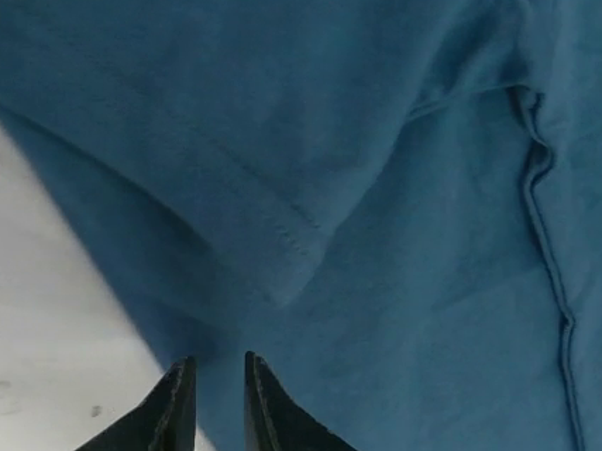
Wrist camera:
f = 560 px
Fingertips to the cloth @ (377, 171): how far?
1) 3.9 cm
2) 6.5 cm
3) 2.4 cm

2) 6.5 cm

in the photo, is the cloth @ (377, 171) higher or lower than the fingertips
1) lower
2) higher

2) higher

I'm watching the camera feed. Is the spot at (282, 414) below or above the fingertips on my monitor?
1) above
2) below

2) below

